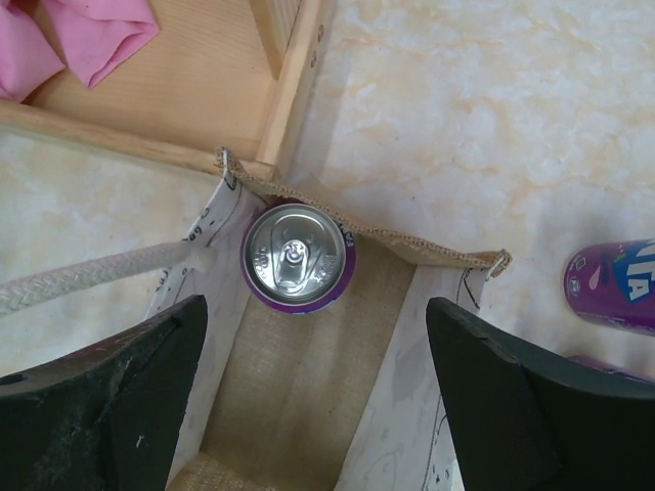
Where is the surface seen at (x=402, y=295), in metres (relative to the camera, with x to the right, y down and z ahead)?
(0.060, 0.037, 0.320)

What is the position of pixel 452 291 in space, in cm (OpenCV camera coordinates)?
(6.5, 2.2, 20.6)

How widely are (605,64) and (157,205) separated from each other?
15.44 inches

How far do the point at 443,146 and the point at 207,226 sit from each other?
0.225 meters

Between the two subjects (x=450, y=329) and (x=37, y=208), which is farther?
(x=37, y=208)

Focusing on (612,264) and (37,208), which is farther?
(37,208)

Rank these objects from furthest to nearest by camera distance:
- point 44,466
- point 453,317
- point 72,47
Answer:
point 72,47, point 453,317, point 44,466

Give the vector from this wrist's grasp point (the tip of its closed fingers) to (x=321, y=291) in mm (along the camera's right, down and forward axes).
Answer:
(1, 2, 64)

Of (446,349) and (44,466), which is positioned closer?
(44,466)

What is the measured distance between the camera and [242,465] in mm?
315

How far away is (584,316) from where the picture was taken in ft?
1.001

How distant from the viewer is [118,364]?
85mm

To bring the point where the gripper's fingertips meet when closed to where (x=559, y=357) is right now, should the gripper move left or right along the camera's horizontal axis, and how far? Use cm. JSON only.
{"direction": "right", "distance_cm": 5.7}

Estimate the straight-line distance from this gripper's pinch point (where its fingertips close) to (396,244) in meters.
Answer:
0.073

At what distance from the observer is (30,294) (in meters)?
0.124

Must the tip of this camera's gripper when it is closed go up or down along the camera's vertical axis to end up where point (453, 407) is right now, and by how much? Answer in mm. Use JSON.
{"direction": "down", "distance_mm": 27}

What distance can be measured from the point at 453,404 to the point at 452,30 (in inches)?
12.76

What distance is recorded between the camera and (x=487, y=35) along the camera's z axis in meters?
0.335

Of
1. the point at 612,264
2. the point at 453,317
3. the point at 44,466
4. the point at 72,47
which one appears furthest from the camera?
the point at 72,47

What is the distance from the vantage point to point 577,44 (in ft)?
1.095

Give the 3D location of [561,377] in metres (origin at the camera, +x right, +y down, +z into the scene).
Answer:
(0.044, 0.025, 0.075)

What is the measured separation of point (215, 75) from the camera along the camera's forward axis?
329 mm

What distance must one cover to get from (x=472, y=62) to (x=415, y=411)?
280 mm

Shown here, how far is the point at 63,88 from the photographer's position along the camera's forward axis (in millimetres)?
328

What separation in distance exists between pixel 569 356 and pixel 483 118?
0.207m

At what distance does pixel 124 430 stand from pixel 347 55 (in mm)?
326

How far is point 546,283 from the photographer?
32.4cm
